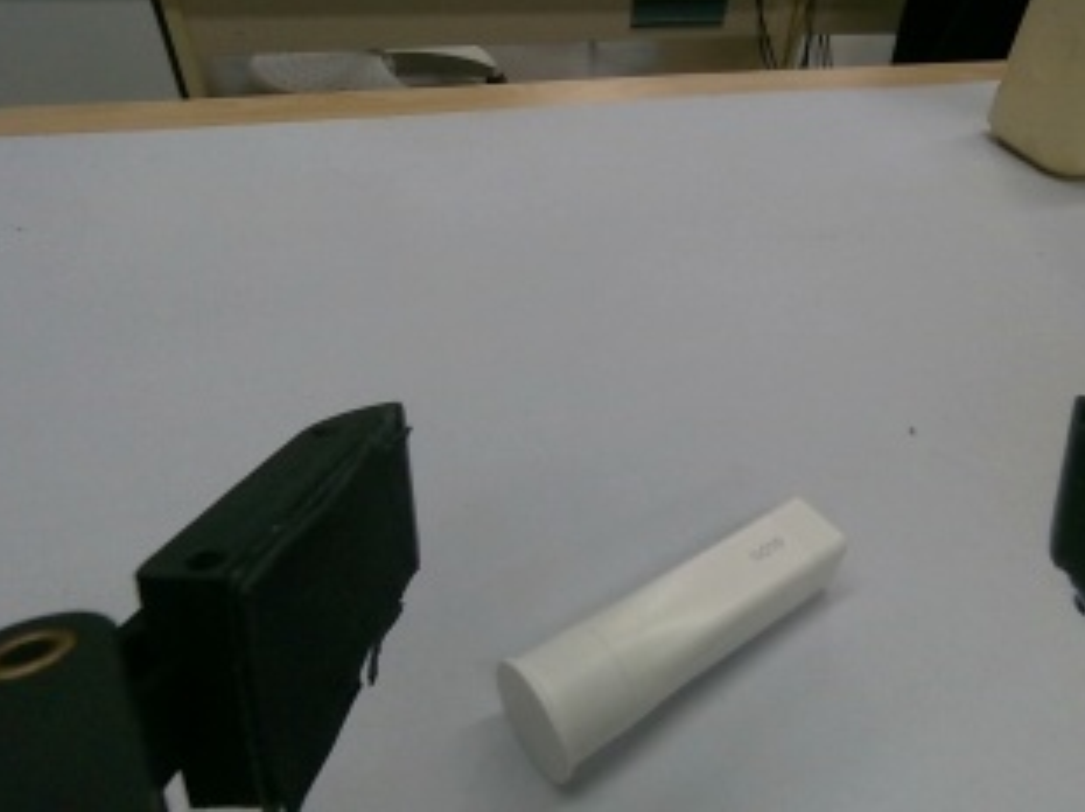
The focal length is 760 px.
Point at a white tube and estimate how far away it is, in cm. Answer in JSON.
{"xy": [582, 687], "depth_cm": 15.6}
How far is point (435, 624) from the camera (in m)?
0.187
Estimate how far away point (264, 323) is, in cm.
26.9
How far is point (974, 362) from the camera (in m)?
0.294
